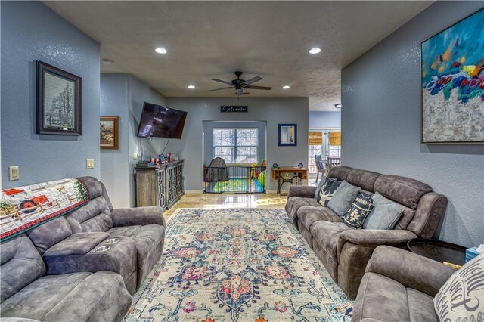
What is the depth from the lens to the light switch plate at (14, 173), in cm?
192.7
